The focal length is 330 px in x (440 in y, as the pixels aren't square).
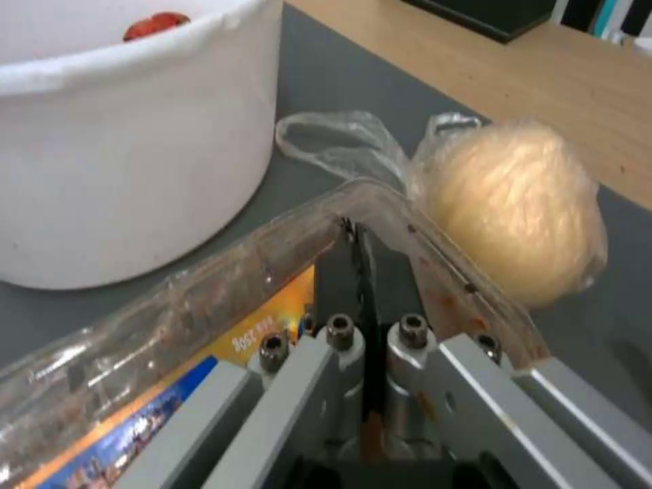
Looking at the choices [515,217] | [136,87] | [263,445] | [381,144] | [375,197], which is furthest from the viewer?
[381,144]

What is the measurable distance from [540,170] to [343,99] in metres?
0.169

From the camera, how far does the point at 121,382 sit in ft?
0.420

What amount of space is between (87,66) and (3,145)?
0.116ft

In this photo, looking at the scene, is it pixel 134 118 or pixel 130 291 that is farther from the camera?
pixel 130 291

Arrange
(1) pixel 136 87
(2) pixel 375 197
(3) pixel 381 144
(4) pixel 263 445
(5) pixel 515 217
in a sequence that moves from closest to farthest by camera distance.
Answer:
1. (4) pixel 263 445
2. (1) pixel 136 87
3. (5) pixel 515 217
4. (2) pixel 375 197
5. (3) pixel 381 144

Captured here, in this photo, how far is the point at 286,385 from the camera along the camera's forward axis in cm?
7.3

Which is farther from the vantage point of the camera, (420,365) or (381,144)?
(381,144)

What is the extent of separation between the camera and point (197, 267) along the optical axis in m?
0.160

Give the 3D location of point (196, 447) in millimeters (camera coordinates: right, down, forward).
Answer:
(-25, 30, 63)

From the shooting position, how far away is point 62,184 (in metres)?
0.119

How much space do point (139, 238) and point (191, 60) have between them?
2.69 inches

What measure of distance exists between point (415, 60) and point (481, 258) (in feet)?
0.761

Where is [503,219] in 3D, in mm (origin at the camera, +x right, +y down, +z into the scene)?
(79, -8, 148)

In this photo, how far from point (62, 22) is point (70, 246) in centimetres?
17.6

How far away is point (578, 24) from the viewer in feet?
1.677

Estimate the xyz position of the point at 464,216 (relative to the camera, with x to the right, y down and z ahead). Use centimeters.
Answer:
(6.5, -0.9, 15.7)

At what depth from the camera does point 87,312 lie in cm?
15.7

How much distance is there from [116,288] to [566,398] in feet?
0.605

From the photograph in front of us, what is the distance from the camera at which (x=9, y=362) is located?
14.3cm

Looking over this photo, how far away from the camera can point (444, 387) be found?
3.14 inches

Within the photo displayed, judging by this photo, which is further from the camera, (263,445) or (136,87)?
(136,87)

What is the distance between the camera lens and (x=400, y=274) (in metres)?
0.111
